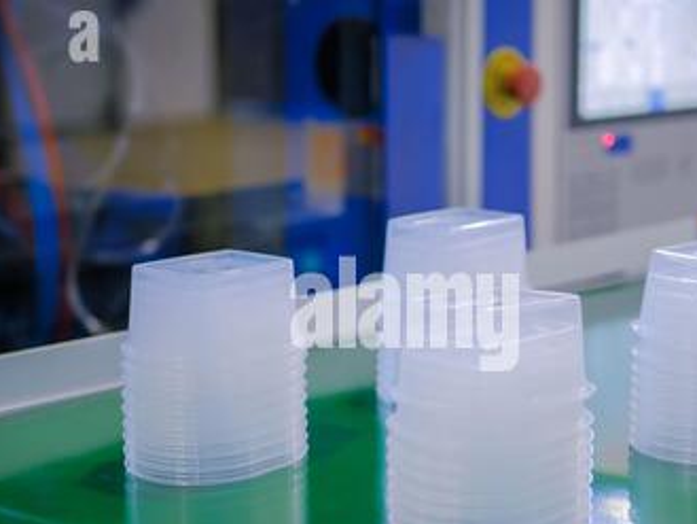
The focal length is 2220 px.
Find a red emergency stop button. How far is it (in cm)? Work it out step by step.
Position in the image: (509, 83)
Endpoints: (509, 47), (509, 117)
Size in the image = 117 − 47 = 70 px
Physical size ≈ 6.0 cm
Depth = focal length × physical size ÷ size in the image = 2220 × 6.0 ÷ 70 = 190.3 cm
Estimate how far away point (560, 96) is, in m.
1.99
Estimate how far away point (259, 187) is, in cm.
229.7
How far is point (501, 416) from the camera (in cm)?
113.9
